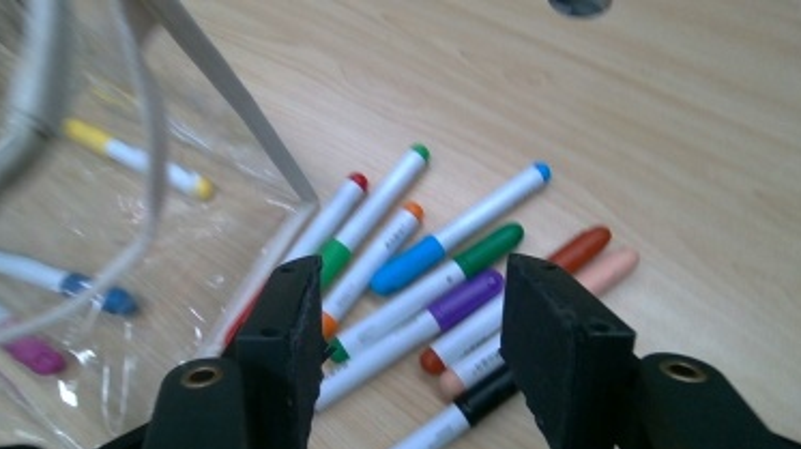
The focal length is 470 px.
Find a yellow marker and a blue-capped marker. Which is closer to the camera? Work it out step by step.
Yellow marker: at (82, 134), depth ≈ 35.5 cm
Blue-capped marker: at (402, 269), depth ≈ 27.0 cm
Comparison: 27.0 < 35.5
Answer: blue-capped marker
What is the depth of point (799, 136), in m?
0.300
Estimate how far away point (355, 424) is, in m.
0.252
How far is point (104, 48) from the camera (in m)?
0.393
